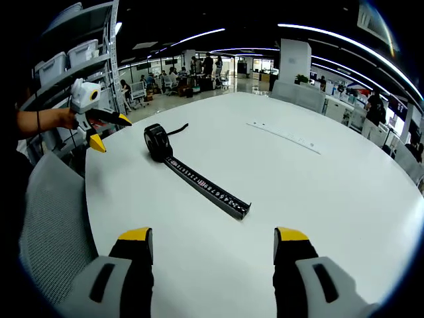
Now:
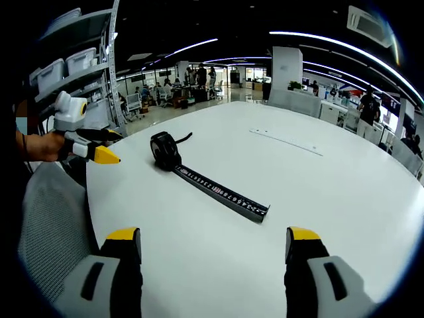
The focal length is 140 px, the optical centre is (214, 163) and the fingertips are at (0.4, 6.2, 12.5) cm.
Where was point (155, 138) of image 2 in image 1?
[147, 130]
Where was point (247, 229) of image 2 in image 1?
[228, 226]
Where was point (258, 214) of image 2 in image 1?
[238, 211]
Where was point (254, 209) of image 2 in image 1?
[236, 205]
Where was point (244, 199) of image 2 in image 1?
[226, 194]
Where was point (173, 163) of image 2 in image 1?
[164, 154]
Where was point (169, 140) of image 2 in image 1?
[160, 132]
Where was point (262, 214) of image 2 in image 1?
[242, 211]
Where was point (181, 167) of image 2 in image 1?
[171, 158]
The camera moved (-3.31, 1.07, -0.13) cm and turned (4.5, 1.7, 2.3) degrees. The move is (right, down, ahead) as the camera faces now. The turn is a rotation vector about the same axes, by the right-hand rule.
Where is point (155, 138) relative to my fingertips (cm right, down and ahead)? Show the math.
In image 1: (147, 130)
Lens distortion: too large to triangulate
Depth ~ 31.3 cm
Right of the camera ~ -14.2 cm
Down from the camera ~ -6.0 cm
From the fingertips = (right, down, depth) - fingertips = (-14.2, -6.0, 31.3) - (0.4, 6.2, 12.5) = (-14.6, -12.2, 18.8) cm
Would closing now pinch that exact spot? no
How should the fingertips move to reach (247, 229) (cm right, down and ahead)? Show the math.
In image 1: (228, 226)
Lens distortion: too large to triangulate
Depth ~ 19.9 cm
Right of the camera ~ 5.2 cm
Down from the camera ~ 10.3 cm
From the fingertips = (right, down, depth) - fingertips = (5.2, 10.3, 19.9) - (0.4, 6.2, 12.5) = (4.8, 4.1, 7.4) cm
Would closing now pinch that exact spot? no
